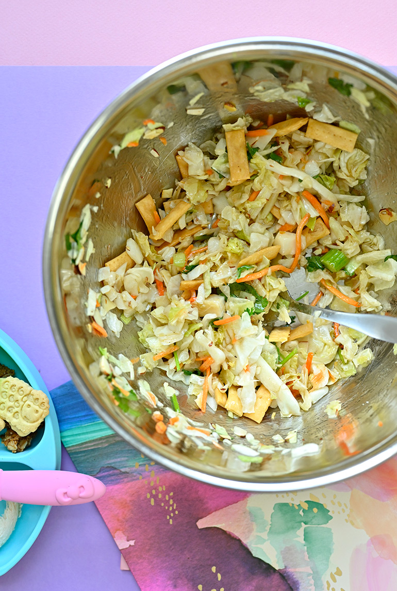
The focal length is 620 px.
Query: Give your best guess for how wide the shredded carrot at column 205, row 391 is.
Result: 0.4cm
